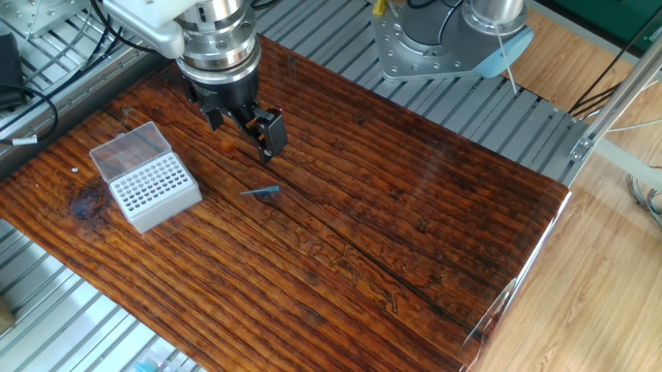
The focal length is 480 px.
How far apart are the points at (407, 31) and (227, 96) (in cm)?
59.5
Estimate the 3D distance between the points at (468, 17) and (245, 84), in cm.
50.1
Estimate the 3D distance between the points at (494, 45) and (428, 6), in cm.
15.3
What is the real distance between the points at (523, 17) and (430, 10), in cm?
17.4
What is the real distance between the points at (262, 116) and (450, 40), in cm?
51.6
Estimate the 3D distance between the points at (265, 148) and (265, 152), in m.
0.015
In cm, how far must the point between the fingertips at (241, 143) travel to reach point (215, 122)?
4.5
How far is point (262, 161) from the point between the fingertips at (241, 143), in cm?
5.0
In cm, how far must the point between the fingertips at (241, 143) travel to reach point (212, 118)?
5.0
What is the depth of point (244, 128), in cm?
56.7
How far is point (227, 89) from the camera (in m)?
0.504
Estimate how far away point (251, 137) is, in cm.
57.4
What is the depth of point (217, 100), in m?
0.517
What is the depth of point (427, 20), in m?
0.926
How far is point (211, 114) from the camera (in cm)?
63.0
